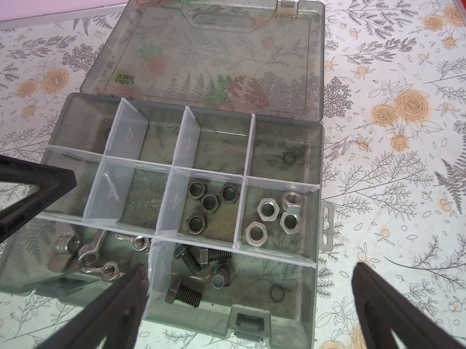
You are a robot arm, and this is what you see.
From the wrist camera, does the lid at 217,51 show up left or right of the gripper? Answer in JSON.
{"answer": "left"}
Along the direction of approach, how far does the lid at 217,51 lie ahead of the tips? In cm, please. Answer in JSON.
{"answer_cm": 28.7}
